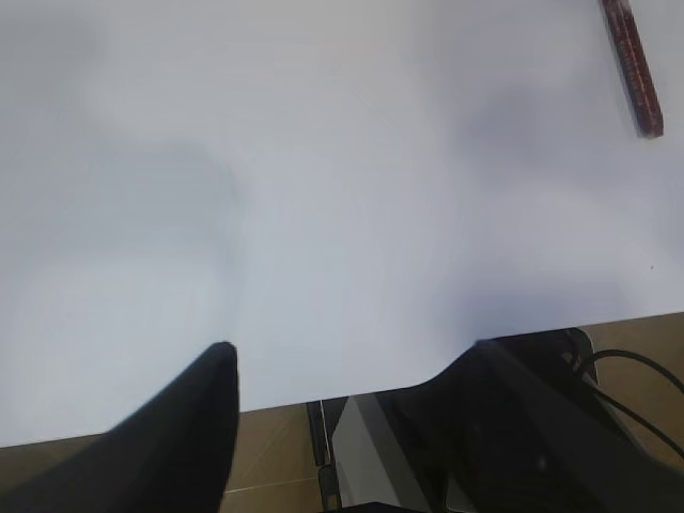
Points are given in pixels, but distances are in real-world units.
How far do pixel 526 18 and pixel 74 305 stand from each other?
35.1cm

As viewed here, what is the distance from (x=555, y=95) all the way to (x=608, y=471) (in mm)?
338

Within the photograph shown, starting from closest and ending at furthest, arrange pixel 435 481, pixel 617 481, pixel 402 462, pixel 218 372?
pixel 617 481, pixel 218 372, pixel 435 481, pixel 402 462

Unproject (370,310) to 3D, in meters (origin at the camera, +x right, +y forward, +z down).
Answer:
(0.019, 0.351, 0.047)

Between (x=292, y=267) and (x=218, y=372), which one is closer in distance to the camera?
(x=218, y=372)

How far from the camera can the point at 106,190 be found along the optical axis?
13.20 inches

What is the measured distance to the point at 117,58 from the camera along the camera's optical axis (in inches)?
13.20

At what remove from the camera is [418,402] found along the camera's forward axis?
74.1 centimetres

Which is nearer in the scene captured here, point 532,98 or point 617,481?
point 617,481

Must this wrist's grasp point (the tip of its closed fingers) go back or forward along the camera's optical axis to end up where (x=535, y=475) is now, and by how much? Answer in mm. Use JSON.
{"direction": "back", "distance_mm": 39}

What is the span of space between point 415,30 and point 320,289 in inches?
7.24

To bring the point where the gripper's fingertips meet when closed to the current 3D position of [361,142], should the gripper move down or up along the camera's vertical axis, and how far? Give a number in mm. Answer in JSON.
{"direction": "up", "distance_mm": 97}

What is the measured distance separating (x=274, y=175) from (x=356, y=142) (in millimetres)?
59

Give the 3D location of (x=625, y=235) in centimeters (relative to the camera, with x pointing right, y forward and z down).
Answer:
(19.6, 36.6, -0.3)

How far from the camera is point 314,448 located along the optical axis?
0.967m

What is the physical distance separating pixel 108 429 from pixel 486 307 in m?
0.258

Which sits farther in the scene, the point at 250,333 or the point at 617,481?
the point at 250,333

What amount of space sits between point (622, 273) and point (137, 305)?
1.070 ft

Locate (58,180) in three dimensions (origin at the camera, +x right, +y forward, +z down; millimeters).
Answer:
(-178, 333, -37)

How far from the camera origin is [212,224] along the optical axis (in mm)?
341

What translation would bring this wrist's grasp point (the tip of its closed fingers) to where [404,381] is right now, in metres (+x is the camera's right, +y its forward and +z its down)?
(0.040, 0.234, 0.063)

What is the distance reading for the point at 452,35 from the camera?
35.5cm

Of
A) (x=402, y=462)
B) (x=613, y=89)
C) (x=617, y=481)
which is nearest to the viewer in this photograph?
(x=617, y=481)

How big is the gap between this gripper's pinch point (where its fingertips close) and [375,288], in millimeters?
232

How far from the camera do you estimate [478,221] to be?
357 mm

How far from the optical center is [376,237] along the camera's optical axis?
351 millimetres

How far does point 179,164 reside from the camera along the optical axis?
339 mm
